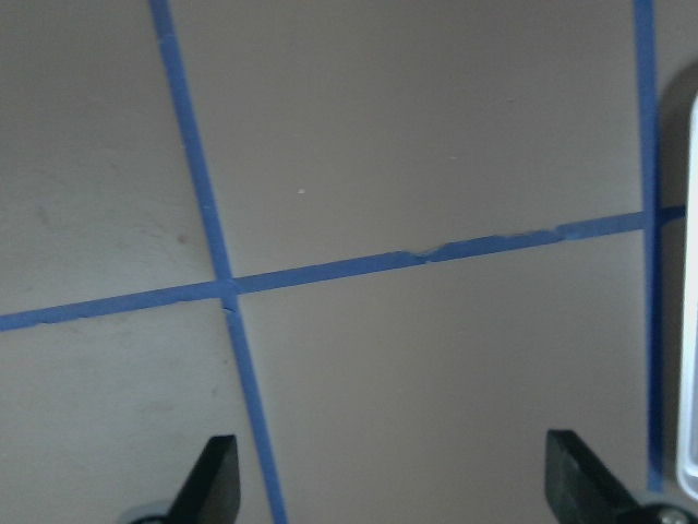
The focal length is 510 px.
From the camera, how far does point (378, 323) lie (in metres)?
0.298

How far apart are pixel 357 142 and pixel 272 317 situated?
0.367 feet

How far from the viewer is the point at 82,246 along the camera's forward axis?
29.1cm

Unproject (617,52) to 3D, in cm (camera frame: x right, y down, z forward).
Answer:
(13.6, -10.7, 25.8)

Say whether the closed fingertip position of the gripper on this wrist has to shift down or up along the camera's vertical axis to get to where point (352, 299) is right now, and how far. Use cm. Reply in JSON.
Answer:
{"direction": "up", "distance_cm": 3.6}

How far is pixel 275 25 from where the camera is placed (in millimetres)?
259

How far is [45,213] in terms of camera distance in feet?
0.941

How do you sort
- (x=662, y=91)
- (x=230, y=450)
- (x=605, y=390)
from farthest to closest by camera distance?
(x=605, y=390)
(x=662, y=91)
(x=230, y=450)

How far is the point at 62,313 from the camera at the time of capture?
0.302 m

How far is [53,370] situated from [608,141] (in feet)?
1.142

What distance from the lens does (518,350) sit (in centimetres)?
30.1

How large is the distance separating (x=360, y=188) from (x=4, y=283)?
0.712 ft

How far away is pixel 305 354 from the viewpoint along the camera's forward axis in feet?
0.999

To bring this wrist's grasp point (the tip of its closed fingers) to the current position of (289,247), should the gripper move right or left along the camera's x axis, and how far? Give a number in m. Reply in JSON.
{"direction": "left", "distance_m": 0.047}

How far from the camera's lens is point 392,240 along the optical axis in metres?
0.286

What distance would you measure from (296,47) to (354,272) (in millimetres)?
124

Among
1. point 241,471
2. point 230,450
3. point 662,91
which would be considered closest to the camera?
point 230,450

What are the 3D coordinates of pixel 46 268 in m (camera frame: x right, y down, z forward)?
(-0.178, 0.003, 0.295)

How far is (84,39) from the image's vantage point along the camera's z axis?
10.34 inches

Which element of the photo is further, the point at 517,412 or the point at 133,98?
the point at 517,412

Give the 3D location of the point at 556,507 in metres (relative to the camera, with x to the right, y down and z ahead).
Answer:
(0.056, 0.067, 0.137)

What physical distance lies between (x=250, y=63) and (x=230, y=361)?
0.170m

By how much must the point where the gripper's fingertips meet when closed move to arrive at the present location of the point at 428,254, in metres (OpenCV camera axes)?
(0.032, -0.062, 0.127)

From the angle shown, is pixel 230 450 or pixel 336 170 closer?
pixel 230 450

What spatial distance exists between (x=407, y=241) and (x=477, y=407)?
4.46 inches

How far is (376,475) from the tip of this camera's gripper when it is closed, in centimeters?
18.3

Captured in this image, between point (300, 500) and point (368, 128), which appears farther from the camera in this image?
point (300, 500)
